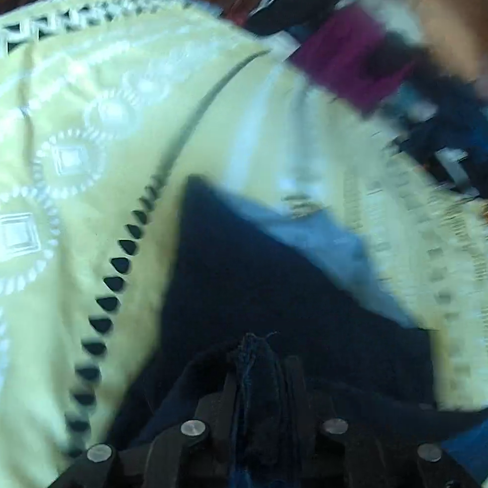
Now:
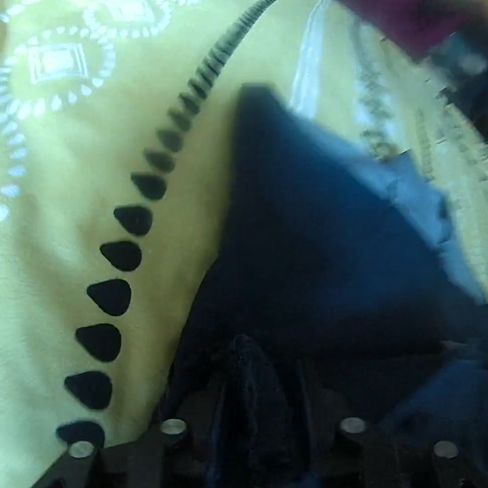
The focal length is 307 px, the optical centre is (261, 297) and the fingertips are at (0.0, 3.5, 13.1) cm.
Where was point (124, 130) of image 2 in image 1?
[113, 210]
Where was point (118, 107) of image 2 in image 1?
[109, 195]
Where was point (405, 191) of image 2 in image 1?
[314, 240]
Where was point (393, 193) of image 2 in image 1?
[302, 243]
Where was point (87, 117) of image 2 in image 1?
[92, 201]
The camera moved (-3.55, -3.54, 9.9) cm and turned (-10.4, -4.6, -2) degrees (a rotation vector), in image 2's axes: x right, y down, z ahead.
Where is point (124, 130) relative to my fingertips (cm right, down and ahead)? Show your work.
Same point in image 1: (113, 210)
Lens distortion: too large to triangulate
Depth by eye ≈ 12.5 cm
Right of the camera ≈ -6.8 cm
Down from the camera ≈ -8.3 cm
Offset = (right, down, depth) − fingertips = (-6.8, -8.3, 12.5) − (0.0, 3.5, 13.1) = (-6.8, -11.8, -0.6) cm
Would the fingertips close on that exact spot? no
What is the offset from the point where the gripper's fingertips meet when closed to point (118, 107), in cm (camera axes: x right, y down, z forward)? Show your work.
Same point in image 1: (109, 195)
Lens distortion: too large to triangulate
Depth by eye ≈ 12.5 cm
Right of the camera ≈ -7.5 cm
Down from the camera ≈ -10.0 cm
Offset = (right, down, depth) − fingertips = (-7.5, -10.0, 12.5) − (0.0, 3.5, 13.1) = (-7.5, -13.5, -0.6) cm
Would the fingertips close on that exact spot? no
